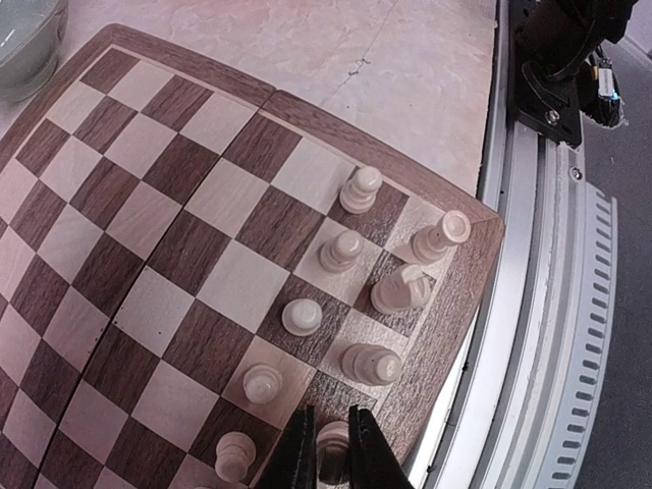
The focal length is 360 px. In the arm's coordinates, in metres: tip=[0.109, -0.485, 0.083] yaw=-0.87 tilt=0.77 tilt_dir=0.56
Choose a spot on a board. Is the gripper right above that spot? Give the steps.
Board: pixel (170, 208)
Going straight down, the gripper lands at: (315, 401)
Error right in the picture: about -0.067 m
Error up in the picture: about 0.084 m
Picture right, in the arm's axes = (cos(yaw), sin(yaw)) = (cos(-0.87), sin(-0.87)) = (0.645, -0.764)
Picture up, in the arm's axes = (-sin(yaw), cos(yaw)) = (0.764, 0.645)
Move = error right * picture right + error up * picture up = -0.067 * (0.645, -0.764) + 0.084 * (0.764, 0.645) = (0.021, 0.105) m
Goal = tip + move = (0.109, -0.485) + (0.021, 0.105) = (0.130, -0.380) m
Length of the move = sqrt(0.021^2 + 0.105^2) = 0.107 m
Lined up (within 0.02 m)? 0.107 >= 0.02, so no
